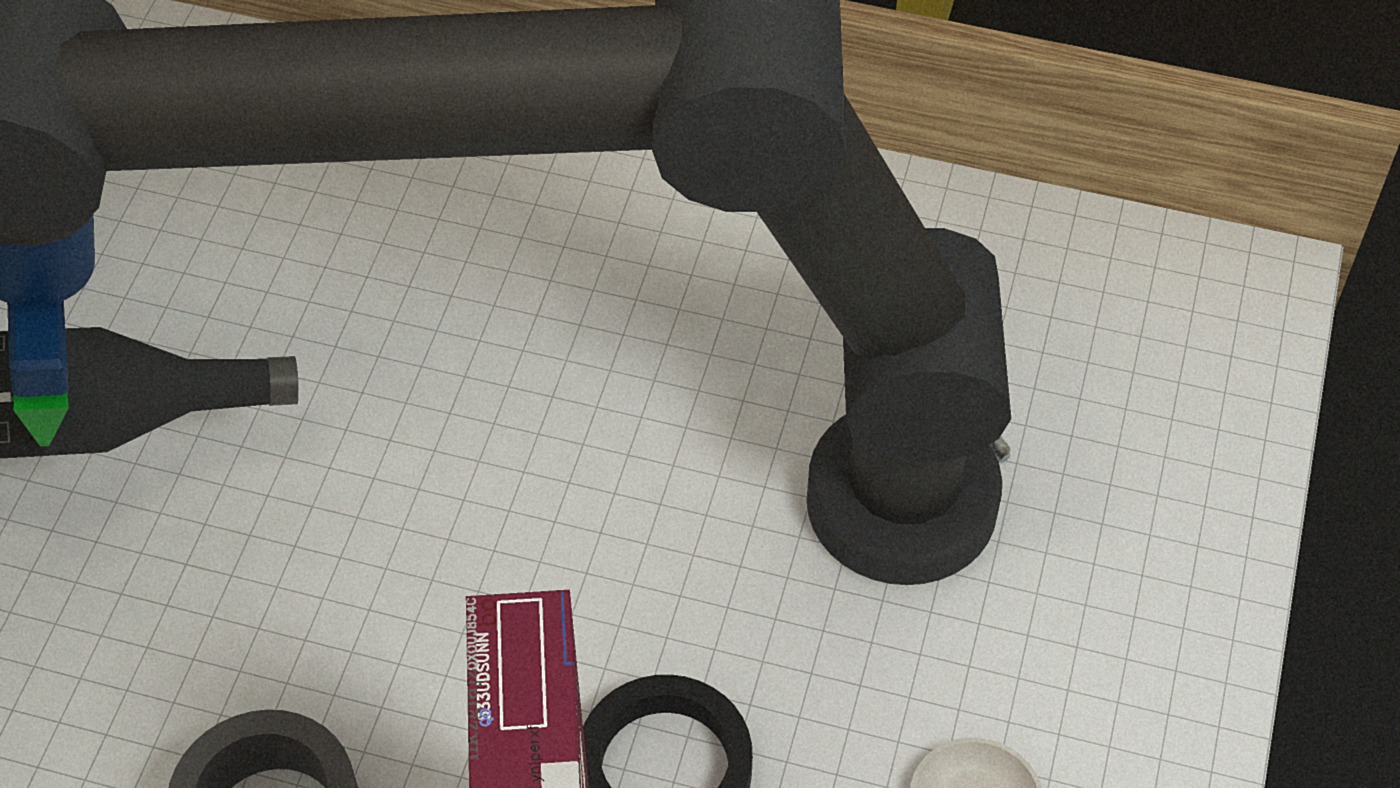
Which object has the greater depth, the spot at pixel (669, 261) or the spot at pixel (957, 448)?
the spot at pixel (669, 261)
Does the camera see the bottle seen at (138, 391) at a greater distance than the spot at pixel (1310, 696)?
no
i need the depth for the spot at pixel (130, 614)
1.41 metres
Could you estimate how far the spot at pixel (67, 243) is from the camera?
1.21 metres
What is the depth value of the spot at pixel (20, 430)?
1.32 metres
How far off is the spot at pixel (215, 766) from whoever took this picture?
1.31 metres
